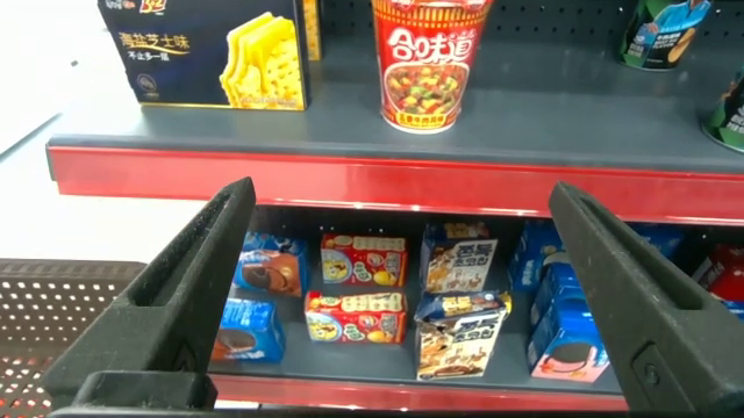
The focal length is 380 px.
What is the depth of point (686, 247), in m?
0.70
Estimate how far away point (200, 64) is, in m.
0.32
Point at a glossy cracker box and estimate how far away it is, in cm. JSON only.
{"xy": [213, 53], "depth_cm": 31.4}
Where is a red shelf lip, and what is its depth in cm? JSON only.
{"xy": [298, 180], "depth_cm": 30.2}
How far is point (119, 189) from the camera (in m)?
0.31
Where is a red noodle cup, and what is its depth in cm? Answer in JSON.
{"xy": [427, 29], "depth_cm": 26.0}
